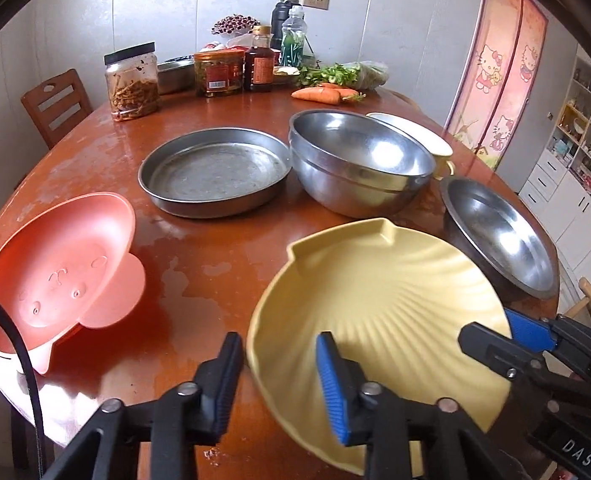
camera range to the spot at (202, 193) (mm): 208
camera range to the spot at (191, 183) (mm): 216
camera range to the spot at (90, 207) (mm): 156
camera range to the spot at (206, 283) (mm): 148
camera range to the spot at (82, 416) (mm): 77
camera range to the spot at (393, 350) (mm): 125
